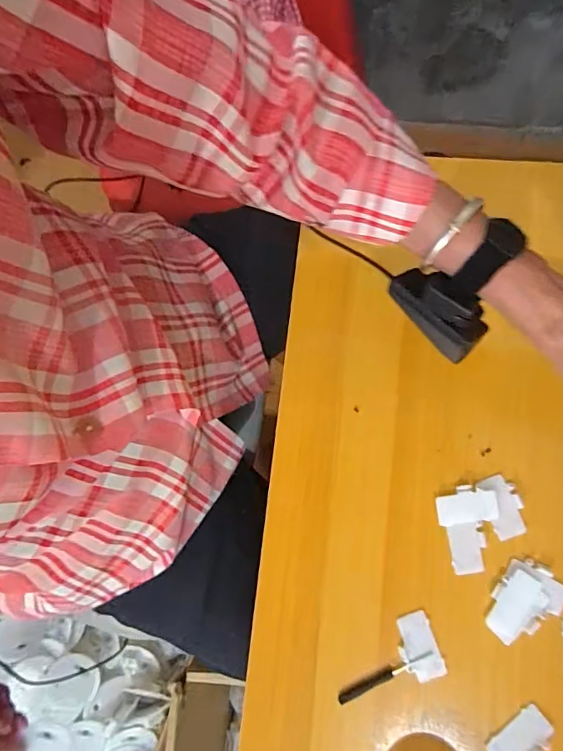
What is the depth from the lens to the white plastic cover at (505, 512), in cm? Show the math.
Edge pixels: (493, 475), (515, 538)
Physical span across the view ≈ 5.2 cm
Apparent span = √((515 − 493)² + (538 − 475)²) = 67 px
Focal length ≈ 480 px
Distance from the camera = focal length × physical span / apparent span = 480 × 5.2 / 67 = 37.3 cm
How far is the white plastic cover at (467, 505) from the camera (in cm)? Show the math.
Edge pixels: (435, 509), (497, 503)
Physical span across the view ≈ 5.0 cm
Apparent span = √((497 − 435)² + (509 − 503)²) = 62 px
Distance from the camera = focal length × physical span / apparent span = 480 × 5.0 / 62 = 38.7 cm
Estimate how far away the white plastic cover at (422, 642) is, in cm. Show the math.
Edge pixels: (405, 614), (430, 681)
Physical span across the view ≈ 5.4 cm
Apparent span = √((430 − 405)² + (681 − 614)²) = 72 px
Distance from the camera = focal length × physical span / apparent span = 480 × 5.4 / 72 = 36.0 cm
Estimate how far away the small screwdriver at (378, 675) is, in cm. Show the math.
Edge pixels: (337, 700), (429, 652)
Physical span across the view ≈ 7.9 cm
Apparent span = √((429 − 337)² + (700 − 652)²) = 104 px
Distance from the camera = focal length × physical span / apparent span = 480 × 7.9 / 104 = 36.5 cm
